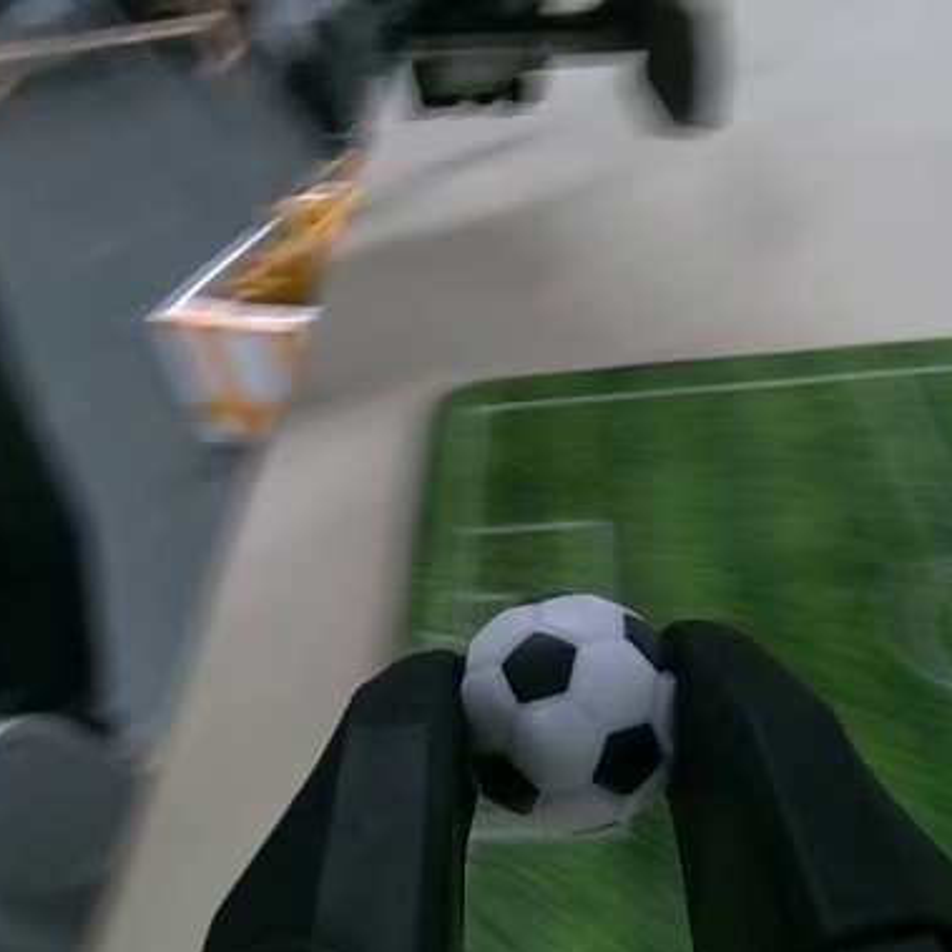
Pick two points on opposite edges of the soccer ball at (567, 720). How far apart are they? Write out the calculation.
True size ≈ 2.2 cm
Edges: (567, 596), (567, 835)
Size in the image = 835 - 596 = 239 px
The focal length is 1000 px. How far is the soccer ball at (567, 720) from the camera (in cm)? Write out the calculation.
Depth = focal length * true size / size in the image = 1000 * 2.2 / 239 = 9.2 cm
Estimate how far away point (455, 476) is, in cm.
24.6
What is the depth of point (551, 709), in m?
0.09
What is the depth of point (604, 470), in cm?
23.7
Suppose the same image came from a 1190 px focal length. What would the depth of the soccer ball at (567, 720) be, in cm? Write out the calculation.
Depth = focal length * true size / size in the image = 1190 * 2.2 / 239 = 11.0 cm
